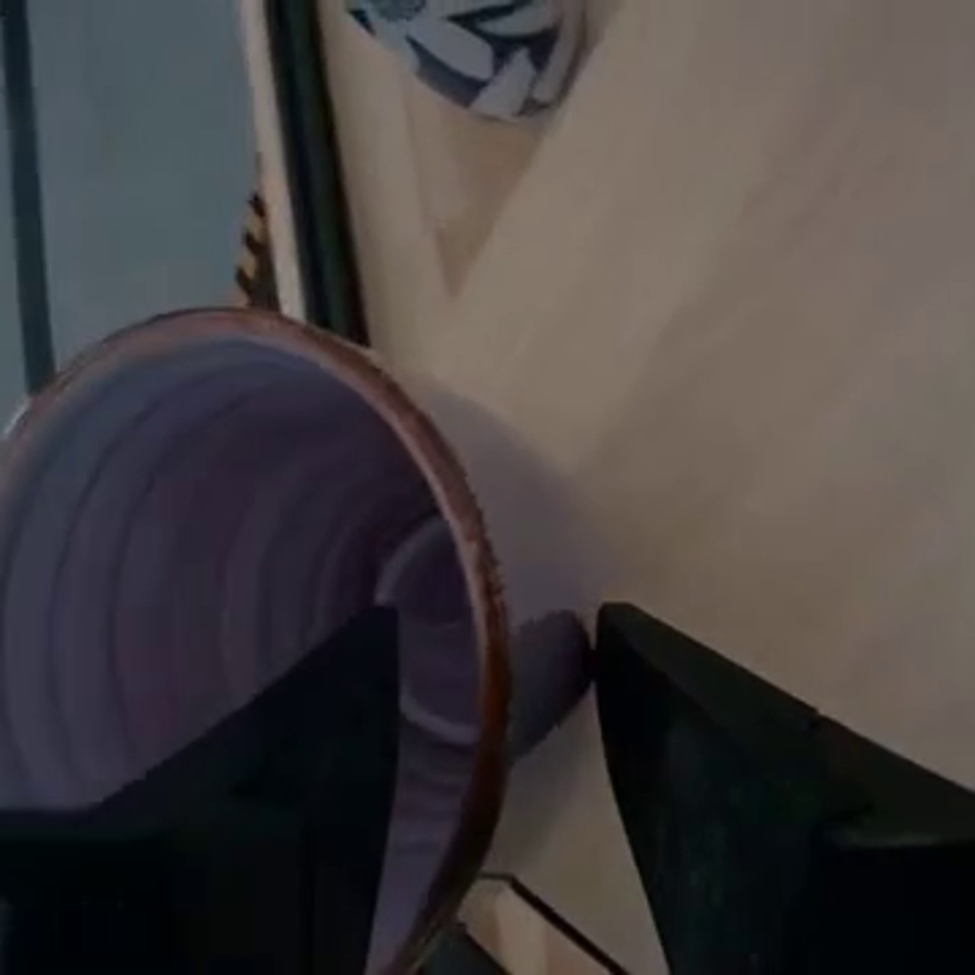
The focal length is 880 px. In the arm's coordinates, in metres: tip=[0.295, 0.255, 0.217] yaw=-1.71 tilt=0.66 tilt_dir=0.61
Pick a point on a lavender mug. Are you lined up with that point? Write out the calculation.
Lavender mug: pixel (231, 491)
Going straight down, the gripper lands at: (667, 627)
Offset right in the picture: about -0.053 m
Offset up in the picture: about 0.023 m
Picture right, in the arm's axes = (cos(yaw), sin(yaw)) = (cos(-1.71), sin(-1.71)) = (-0.139, -0.990)
Picture up, in the arm's axes = (-sin(yaw), cos(yaw)) = (0.990, -0.139)
Move = offset right * picture right + offset up * picture up = -0.053 * (-0.139, -0.990) + 0.023 * (0.990, -0.139) = (0.030, 0.049) m
Target = tip + move = (0.295, 0.255) + (0.030, 0.049) = (0.325, 0.304) m
Length of the move = sqrt(0.030^2 + 0.049^2) = 0.057 m
Lined up (within 0.02 m)? 0.057 >= 0.02, so no
